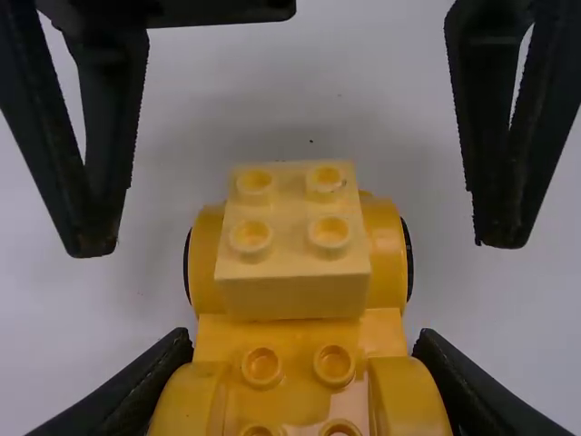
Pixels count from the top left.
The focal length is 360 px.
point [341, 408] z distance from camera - 74 mm
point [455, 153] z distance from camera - 152 mm
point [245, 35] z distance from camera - 225 mm
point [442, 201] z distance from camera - 136 mm
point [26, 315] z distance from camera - 112 mm
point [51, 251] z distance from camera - 128 mm
